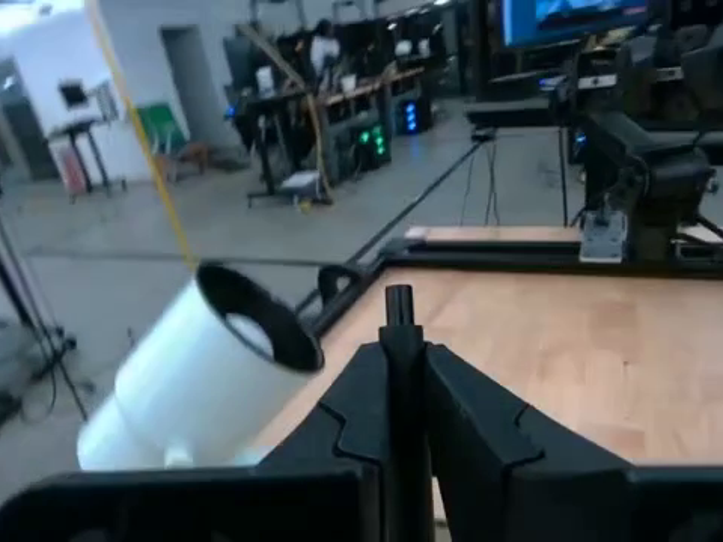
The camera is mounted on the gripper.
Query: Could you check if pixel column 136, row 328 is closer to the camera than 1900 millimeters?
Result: No.
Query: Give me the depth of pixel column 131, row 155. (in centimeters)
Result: 582.3 centimeters.
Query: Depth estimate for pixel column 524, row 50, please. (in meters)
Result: 1.207 meters.
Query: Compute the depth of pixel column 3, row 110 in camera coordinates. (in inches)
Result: 203.2 inches.
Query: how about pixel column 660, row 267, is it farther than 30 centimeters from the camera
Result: Yes.
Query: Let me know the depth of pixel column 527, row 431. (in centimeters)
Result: 6.5 centimeters.
